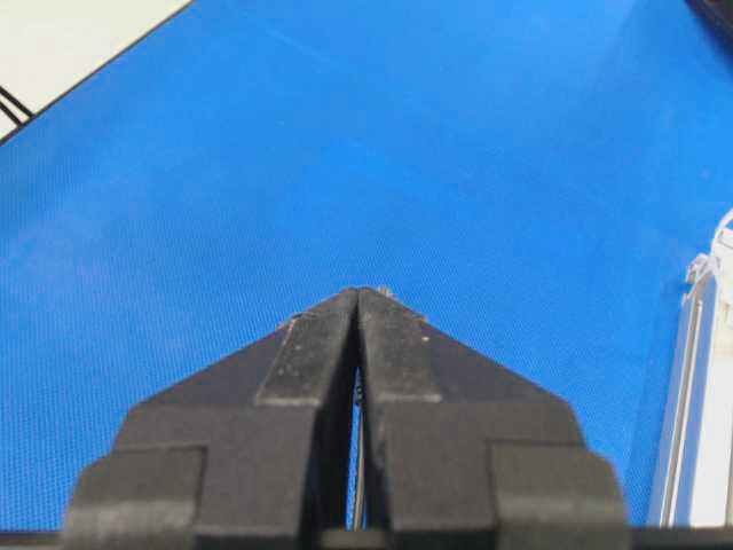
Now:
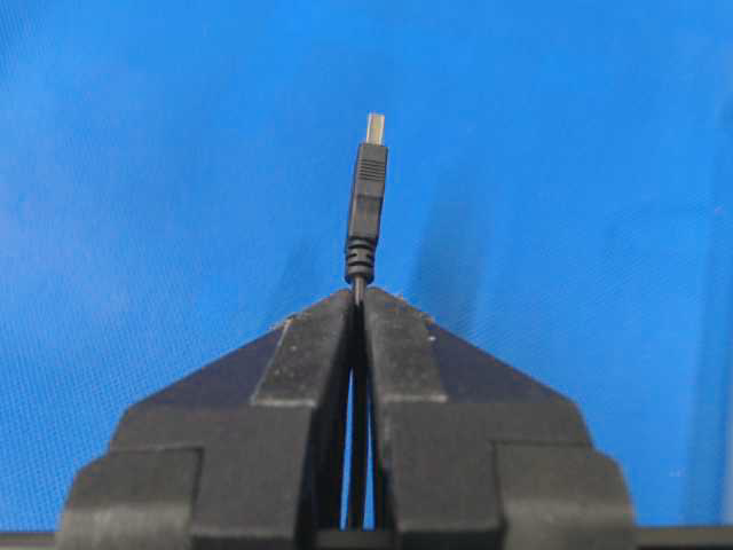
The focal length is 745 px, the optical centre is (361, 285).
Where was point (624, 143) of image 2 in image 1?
[599, 301]
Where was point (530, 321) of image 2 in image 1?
hidden
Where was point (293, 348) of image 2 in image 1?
on the gripper
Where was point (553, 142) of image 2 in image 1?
[546, 289]
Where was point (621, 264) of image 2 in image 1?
[584, 389]
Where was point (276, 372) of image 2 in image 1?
on the gripper
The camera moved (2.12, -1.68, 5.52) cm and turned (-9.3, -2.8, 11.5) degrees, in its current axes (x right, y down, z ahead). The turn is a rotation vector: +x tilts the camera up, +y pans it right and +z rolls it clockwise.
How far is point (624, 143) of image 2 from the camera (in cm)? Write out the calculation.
Same point in image 1: (599, 301)
Lens distortion: small
Without the rotation = (599, 301) rotated by (9.3, 2.8, -11.5) degrees = (630, 126)
Disparity in y = 126 - 143 = -17 px
Pixels from centre = 126 - 285 = -159 px
Depth = (focal length · move down - pixels from centre · move ahead) / disparity = (745 · (-1.68) - (-159) · 5.52) / (-17) = (-1251.6 - (-877.68)) / (-17) = -373.92 / (-17) = 22.0 cm
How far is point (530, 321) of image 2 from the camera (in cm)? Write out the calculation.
Same point in image 1: hidden, so can't triangulate
Depth ≈ 18.9 cm
